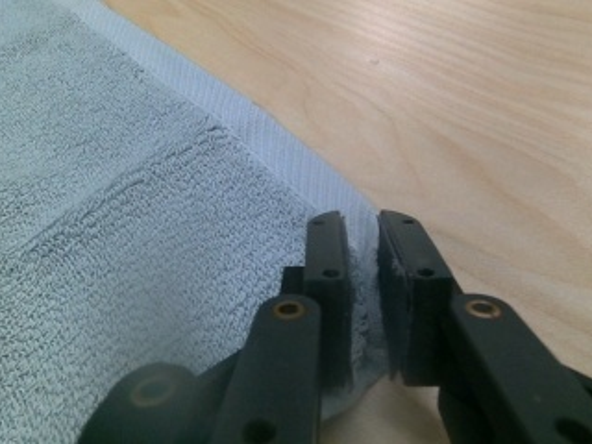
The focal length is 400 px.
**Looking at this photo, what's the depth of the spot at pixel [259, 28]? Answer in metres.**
Approx. 0.187 m.

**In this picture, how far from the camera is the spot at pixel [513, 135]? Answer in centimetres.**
Approx. 13.2 cm.

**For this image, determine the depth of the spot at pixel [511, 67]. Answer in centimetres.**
Approx. 14.9 cm.

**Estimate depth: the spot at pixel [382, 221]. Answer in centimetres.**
Approx. 9.6 cm.

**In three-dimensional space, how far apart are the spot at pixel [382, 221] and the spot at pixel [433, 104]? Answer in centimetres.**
Approx. 7.3 cm.

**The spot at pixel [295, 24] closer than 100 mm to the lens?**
No.

